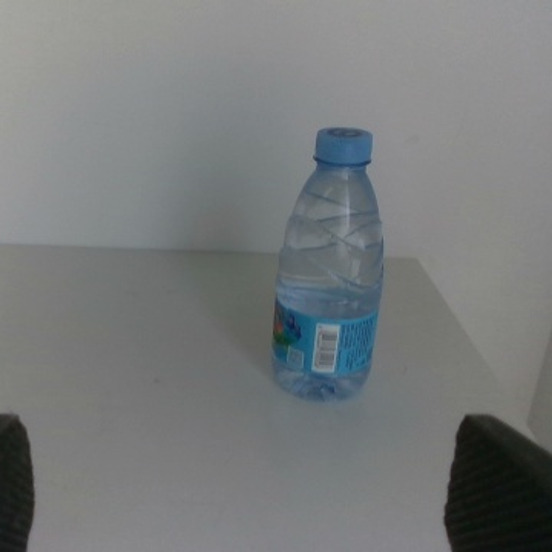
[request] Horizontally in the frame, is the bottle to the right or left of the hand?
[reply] right
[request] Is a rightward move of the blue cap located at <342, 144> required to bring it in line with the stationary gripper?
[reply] no
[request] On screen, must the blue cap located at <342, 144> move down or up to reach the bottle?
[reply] down
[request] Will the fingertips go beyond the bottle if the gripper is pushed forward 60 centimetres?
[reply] yes
